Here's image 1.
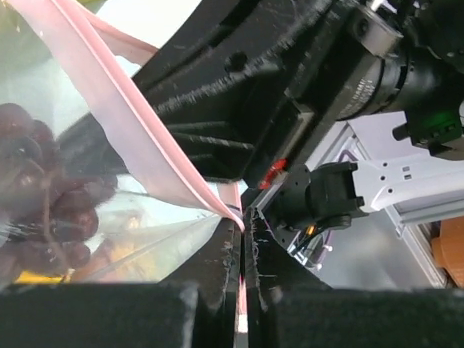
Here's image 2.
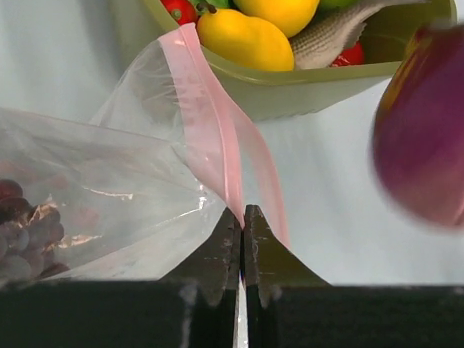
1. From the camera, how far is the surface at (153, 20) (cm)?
around 21.0 cm
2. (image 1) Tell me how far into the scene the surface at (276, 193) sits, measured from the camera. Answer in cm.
around 60.0 cm
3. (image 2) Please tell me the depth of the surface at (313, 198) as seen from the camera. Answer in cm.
around 41.7 cm
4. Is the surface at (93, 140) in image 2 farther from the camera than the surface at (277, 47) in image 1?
yep
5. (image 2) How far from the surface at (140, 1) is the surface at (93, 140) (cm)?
around 14.3 cm
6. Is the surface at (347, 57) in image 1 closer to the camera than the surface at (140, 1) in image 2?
yep
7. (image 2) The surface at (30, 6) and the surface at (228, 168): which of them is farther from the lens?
the surface at (30, 6)
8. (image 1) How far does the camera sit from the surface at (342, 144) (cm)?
around 78.4 cm
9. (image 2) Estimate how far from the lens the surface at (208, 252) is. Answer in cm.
around 9.8 cm
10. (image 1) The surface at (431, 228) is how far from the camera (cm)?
around 93.8 cm
